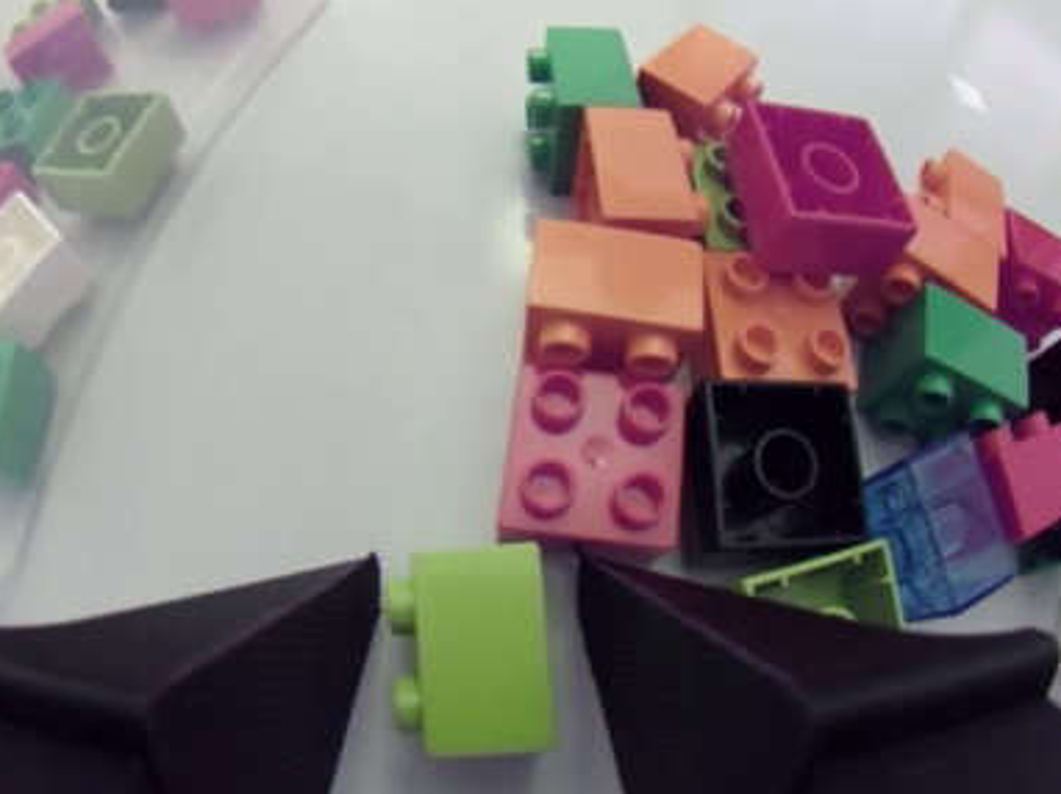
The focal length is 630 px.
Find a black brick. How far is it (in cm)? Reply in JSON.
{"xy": [776, 467], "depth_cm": 10.9}
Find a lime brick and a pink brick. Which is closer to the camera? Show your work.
Lime brick: at (481, 656), depth ≈ 8.5 cm
Pink brick: at (592, 453), depth ≈ 10.8 cm
Compare the depths: 8.5 < 10.8
Answer: lime brick
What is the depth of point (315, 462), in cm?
12.9
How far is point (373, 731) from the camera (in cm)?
10.9
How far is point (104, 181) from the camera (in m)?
0.122
